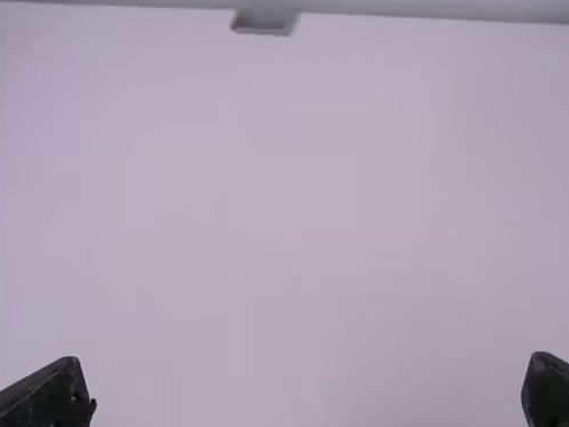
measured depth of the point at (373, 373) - 281 mm
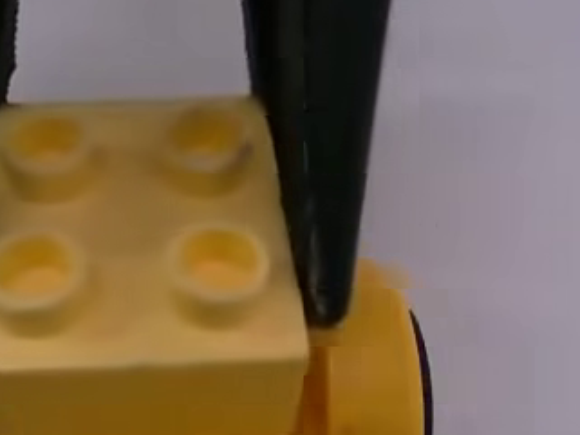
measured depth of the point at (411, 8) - 194 mm
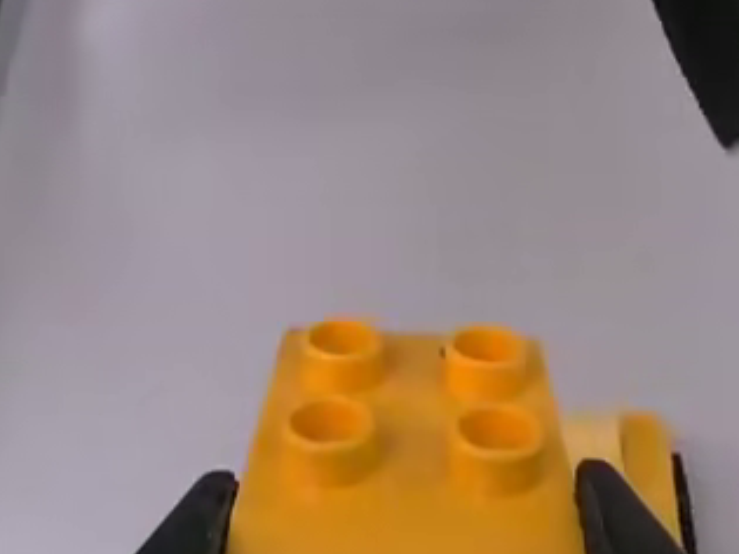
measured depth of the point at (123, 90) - 408 mm
